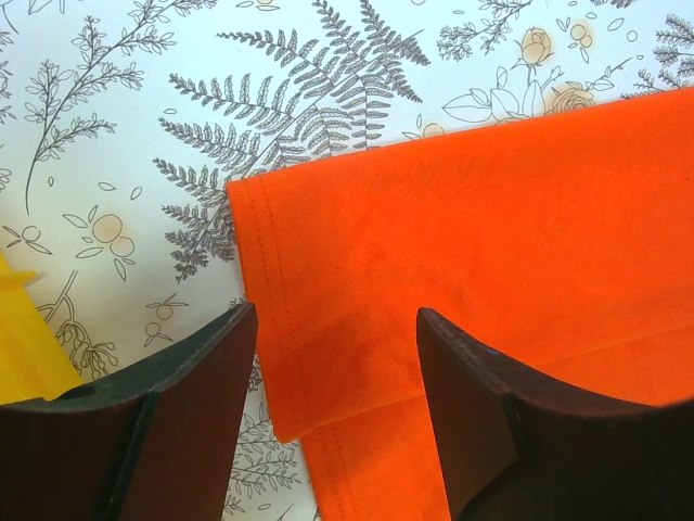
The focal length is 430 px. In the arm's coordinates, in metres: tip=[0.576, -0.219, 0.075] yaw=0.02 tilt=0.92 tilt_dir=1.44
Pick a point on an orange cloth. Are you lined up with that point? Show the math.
Orange cloth: at (543, 230)
Spot straight below the gripper: (316, 306)
Gap right in the picture: about 0.114 m
Gap up in the picture: about 0.037 m
Picture right, in the arm's axes = (cos(yaw), sin(yaw)) = (cos(0.02), sin(0.02)) = (1.000, 0.020)
Picture up, in the arm's axes = (-sin(yaw), cos(yaw)) = (-0.020, 1.000)
Move = gap right * picture right + gap up * picture up = 0.114 * (1.000, 0.020) + 0.037 * (-0.020, 1.000) = (0.113, 0.039) m
Goal = tip + move = (0.576, -0.219) + (0.113, 0.039) = (0.689, -0.180) m
Distance to move = sqrt(0.113^2 + 0.039^2) = 0.120 m
Lined up (within 0.02 m)? 0.120 >= 0.02, so no
